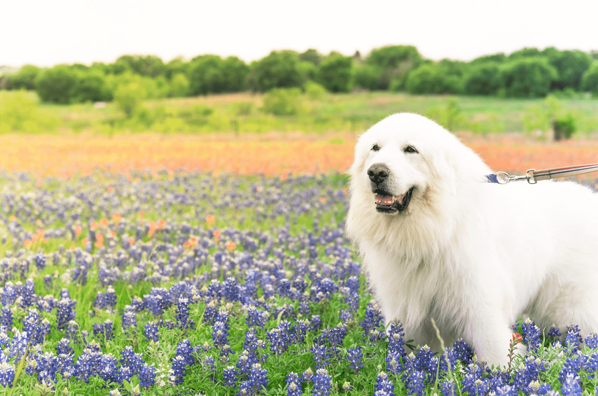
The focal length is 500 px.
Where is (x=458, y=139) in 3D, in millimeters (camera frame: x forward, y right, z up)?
(3484, 1121, 414)

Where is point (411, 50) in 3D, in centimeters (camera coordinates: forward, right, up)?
(3120, 707, 926)

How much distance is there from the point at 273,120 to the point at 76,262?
52.9 feet

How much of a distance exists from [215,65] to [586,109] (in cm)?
1782

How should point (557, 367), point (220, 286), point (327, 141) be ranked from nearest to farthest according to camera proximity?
point (557, 367) < point (220, 286) < point (327, 141)

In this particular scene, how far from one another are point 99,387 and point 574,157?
11.1 m

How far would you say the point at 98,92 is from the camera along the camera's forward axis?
26406mm

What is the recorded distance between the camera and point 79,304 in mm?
4375

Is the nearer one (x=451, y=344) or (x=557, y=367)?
(x=557, y=367)

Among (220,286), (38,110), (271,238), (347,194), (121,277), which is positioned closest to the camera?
(220,286)

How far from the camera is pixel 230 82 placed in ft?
83.1

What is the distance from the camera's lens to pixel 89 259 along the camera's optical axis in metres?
5.22

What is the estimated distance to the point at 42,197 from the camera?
9.05 metres

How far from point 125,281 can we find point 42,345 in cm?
151

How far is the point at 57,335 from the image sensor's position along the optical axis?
381cm

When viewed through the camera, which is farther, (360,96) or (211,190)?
(360,96)

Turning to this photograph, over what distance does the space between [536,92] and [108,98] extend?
2008 centimetres

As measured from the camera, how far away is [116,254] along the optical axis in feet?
18.9

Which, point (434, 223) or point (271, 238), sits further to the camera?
point (271, 238)

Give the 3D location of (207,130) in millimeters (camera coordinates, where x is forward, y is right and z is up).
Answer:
(20312, -3730, 2765)

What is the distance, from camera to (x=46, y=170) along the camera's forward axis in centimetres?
1210

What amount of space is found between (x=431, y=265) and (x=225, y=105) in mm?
20140

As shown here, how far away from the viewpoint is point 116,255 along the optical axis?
5.62 metres
